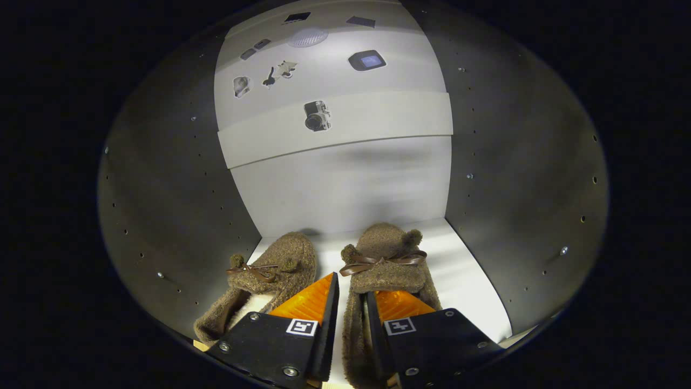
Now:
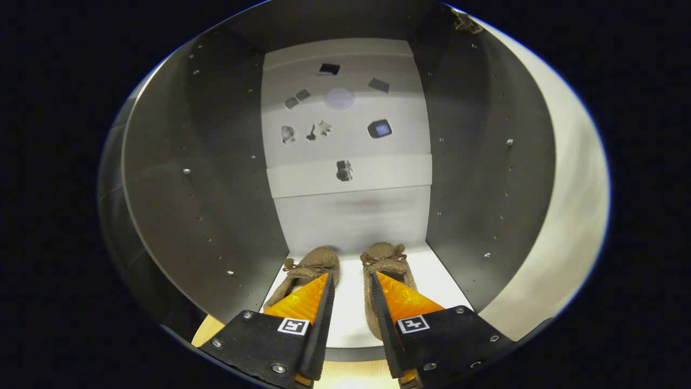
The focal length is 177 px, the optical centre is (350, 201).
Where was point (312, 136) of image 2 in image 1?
[270, 80]
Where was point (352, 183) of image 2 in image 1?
[331, 133]
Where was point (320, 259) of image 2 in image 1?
[280, 255]
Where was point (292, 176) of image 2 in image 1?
[248, 135]
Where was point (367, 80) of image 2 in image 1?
[345, 18]
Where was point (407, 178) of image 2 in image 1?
[414, 123]
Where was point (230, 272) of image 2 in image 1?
[159, 274]
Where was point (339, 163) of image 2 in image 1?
[308, 106]
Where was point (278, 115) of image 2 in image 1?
[232, 69]
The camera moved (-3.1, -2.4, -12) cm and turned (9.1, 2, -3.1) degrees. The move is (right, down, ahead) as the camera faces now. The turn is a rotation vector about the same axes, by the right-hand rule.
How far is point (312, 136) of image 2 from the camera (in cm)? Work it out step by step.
In image 1: (270, 80)
Lens distortion: too large to triangulate
Estimated depth ≈ 31.1 cm
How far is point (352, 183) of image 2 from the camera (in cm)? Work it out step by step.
In image 1: (331, 133)
Lens distortion: too large to triangulate
Estimated depth ≈ 33.7 cm
